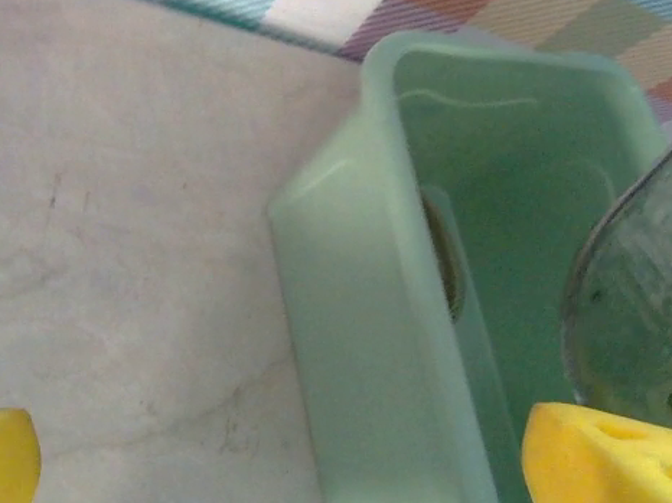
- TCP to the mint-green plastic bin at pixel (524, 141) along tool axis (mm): 380
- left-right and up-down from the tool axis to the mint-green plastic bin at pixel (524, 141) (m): right 0.207; down 0.072
